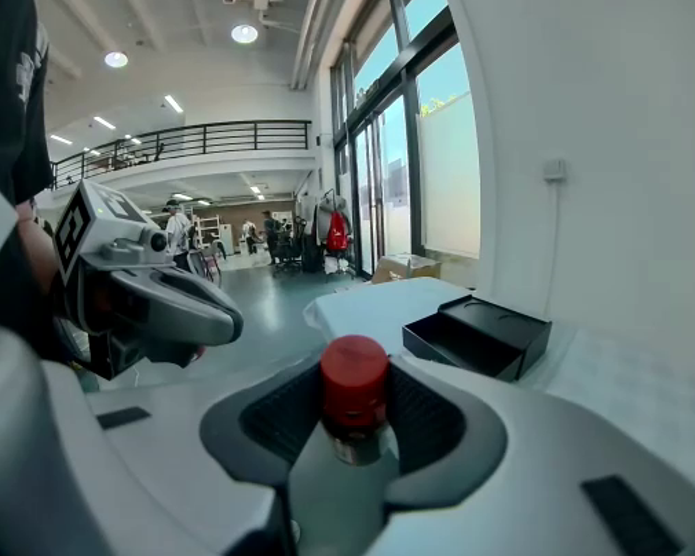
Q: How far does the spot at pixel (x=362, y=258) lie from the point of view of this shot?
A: 3431 mm
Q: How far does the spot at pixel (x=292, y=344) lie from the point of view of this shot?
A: 1860 mm
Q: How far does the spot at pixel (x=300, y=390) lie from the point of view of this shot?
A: 83 mm
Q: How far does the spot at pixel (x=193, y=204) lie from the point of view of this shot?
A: 4514 mm
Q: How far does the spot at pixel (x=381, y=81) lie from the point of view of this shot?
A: 1822 mm
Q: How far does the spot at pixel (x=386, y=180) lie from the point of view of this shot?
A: 2414 mm
